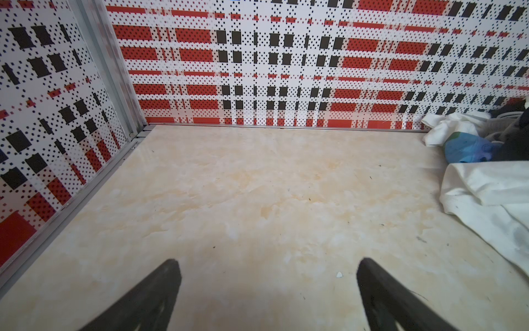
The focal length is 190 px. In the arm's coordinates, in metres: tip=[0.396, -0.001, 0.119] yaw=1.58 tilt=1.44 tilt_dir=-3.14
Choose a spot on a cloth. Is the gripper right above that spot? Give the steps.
Cloth: at (485, 189)
Spot straight below the gripper: below the image
Offset right in the image ≈ 0.325 m
Offset up in the image ≈ 0.150 m
Image right, in the arm's axes = (cos(yaw), sin(yaw)) = (cos(1.58), sin(1.58)) = (-0.009, 1.000)
Image up, in the arm's axes = (-sin(yaw), cos(yaw)) = (-1.000, -0.009)
Move = offset right × image right + offset up × image up = 0.325 × (-0.009, 1.000) + 0.150 × (-1.000, -0.009) = (-0.153, 0.324) m
Target = tip + move = (0.396, -0.001) + (-0.153, 0.324) = (0.243, 0.323) m
Length of the move = √((-0.153)² + 0.324²) = 0.358 m
Lined up (within 0.02 m)? 0.358 ≥ 0.02, so no
